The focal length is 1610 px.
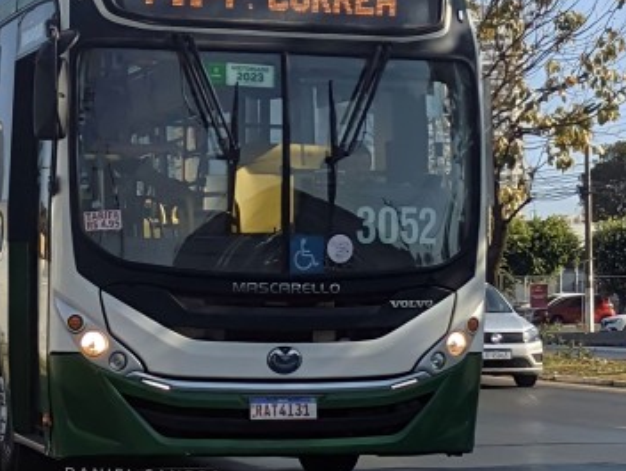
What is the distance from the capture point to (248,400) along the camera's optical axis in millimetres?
9847

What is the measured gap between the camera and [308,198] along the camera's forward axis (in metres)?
10.2

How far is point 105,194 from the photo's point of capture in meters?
9.95

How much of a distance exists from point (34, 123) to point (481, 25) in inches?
778

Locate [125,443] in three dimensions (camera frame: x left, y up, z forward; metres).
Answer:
(1.14, -1.27, 9.78)

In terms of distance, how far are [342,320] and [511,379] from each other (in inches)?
720

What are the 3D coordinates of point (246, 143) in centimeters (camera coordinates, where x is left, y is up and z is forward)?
(42, 58, 1010)

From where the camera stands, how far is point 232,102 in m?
10.1

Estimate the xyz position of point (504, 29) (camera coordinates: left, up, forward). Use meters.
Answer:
(-3.42, 3.70, 29.17)

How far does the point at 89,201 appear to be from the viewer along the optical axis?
994 centimetres

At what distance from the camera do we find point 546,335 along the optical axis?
1567 inches

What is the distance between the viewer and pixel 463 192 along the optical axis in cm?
1061

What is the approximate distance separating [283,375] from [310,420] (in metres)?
0.33

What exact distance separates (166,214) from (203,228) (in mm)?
248

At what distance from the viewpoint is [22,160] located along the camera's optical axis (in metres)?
10.8

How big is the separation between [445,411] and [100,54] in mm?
3158

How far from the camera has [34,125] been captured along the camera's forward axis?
9944 millimetres

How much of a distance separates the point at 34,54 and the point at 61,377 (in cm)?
229
